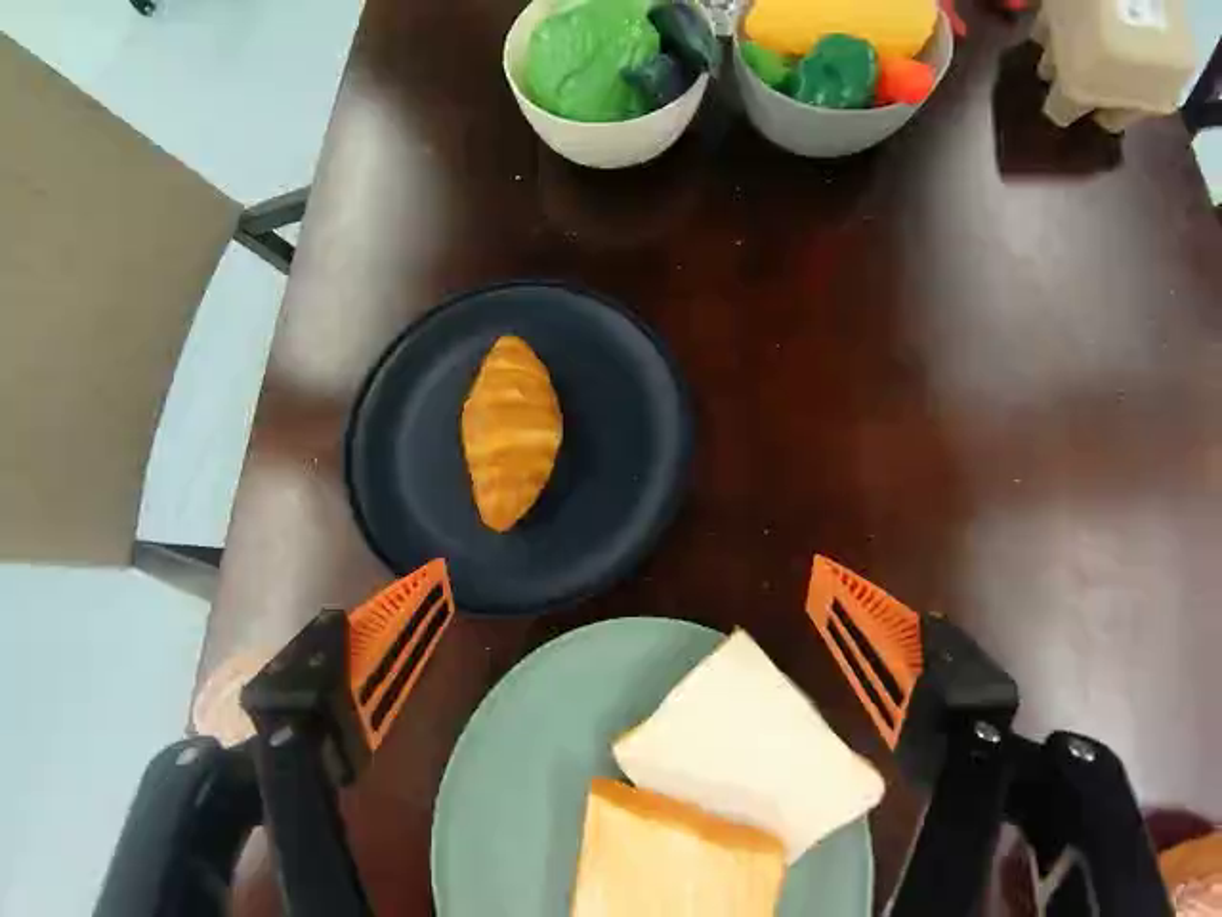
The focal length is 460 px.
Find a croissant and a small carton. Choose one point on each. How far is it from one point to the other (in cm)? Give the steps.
Croissant: pixel (512, 432), depth ~ 30.1 cm
Small carton: pixel (1112, 63), depth ~ 32.8 cm
Offset in the image plane ~ 53.9 cm
Depth offset = 32.8 - 30.1 = 2.7 cm
Straight-line distance = sqrt(offset in the image plane**2 + depth offset**2) = sqrt(53.9**2 + 2.7**2) = 54.0 cm
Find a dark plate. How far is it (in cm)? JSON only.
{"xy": [629, 505], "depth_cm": 32.6}
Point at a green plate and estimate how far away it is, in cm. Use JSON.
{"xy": [501, 791], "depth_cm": 28.6}
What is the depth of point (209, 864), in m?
0.09
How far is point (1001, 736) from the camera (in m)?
0.11
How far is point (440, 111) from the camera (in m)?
0.43
